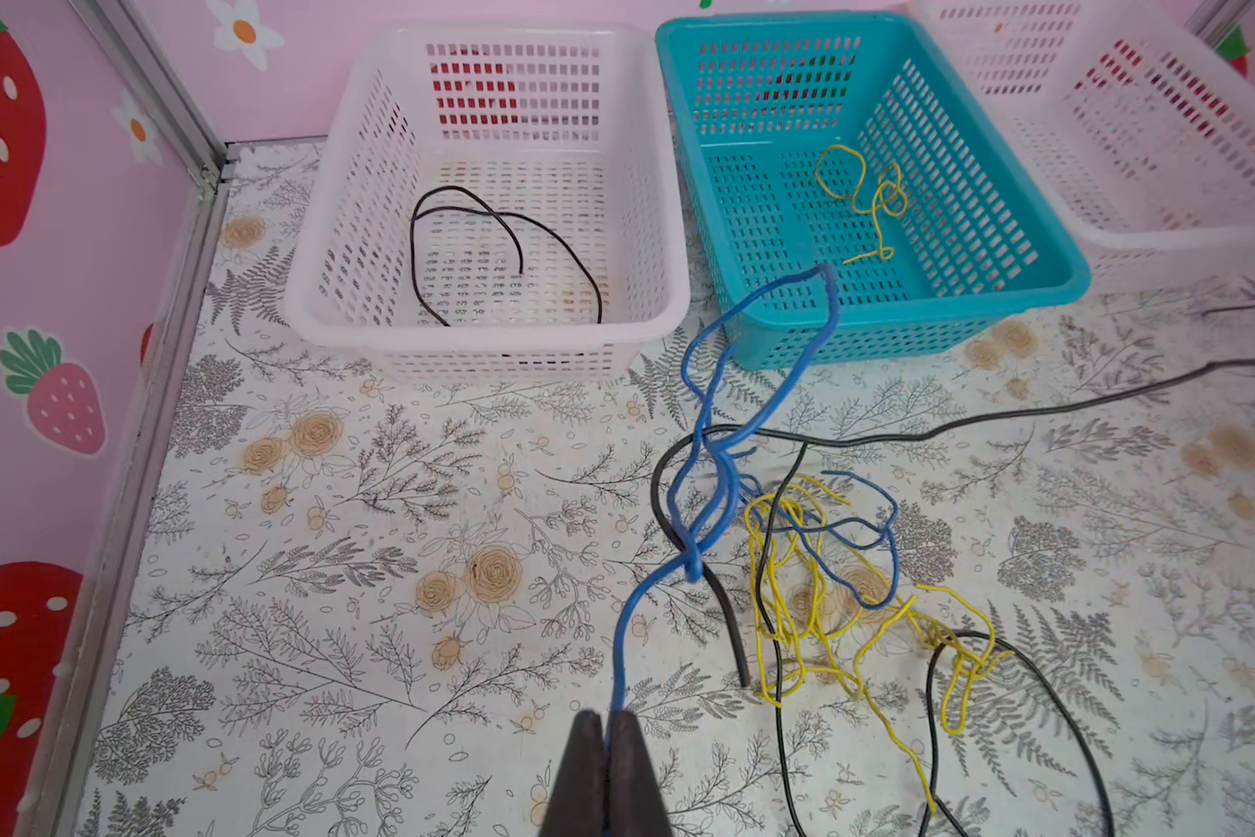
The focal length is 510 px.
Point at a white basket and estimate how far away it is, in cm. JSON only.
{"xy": [518, 111], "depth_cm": 52.8}
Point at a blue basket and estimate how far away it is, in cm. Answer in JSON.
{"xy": [779, 86], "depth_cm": 53.3}
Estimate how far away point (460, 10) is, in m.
0.513
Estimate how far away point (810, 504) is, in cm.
39.3
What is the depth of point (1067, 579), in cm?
37.3
